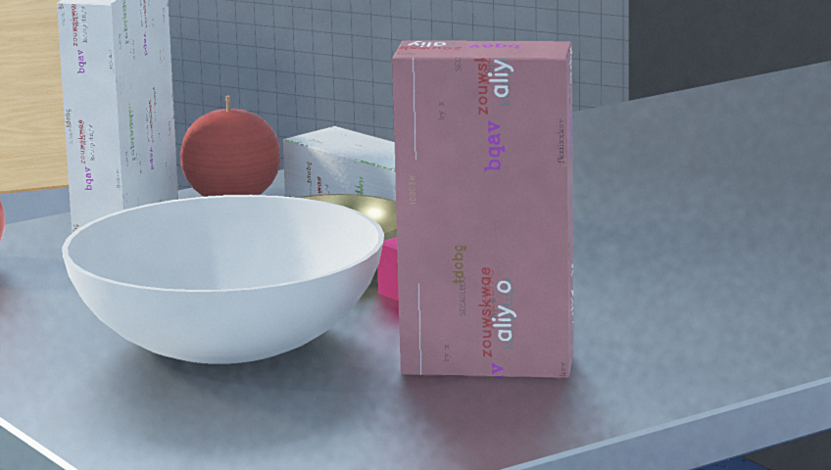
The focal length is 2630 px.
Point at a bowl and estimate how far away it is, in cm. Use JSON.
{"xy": [223, 260], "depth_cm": 151.8}
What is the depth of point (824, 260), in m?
1.568
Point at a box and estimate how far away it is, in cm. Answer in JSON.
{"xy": [117, 105], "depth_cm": 159.7}
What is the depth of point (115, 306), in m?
1.384
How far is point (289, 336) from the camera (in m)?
1.393
